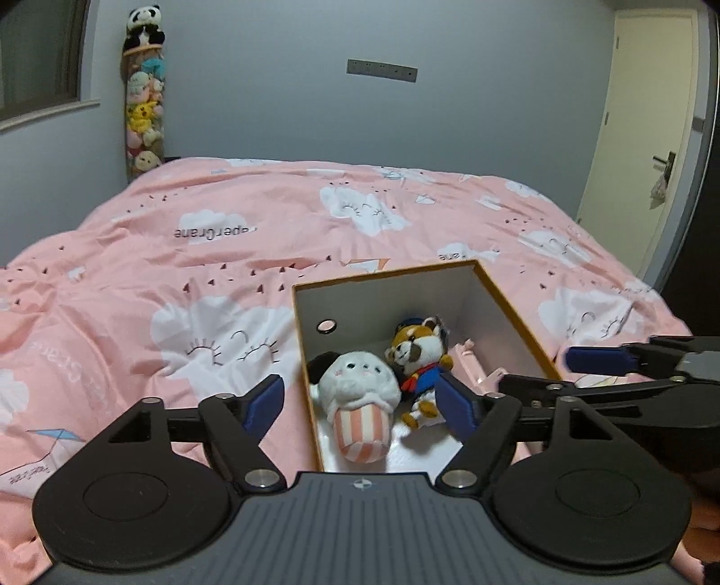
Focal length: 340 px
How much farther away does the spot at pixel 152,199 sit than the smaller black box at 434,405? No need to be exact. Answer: No smaller black box visible
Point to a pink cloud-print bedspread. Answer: 179,279
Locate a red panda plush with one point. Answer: 420,355
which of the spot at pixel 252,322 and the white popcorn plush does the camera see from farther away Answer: The spot at pixel 252,322
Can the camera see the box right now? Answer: Yes
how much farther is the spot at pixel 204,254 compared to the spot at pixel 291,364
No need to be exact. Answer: Approx. 14 centimetres
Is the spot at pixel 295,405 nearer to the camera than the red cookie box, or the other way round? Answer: Not found
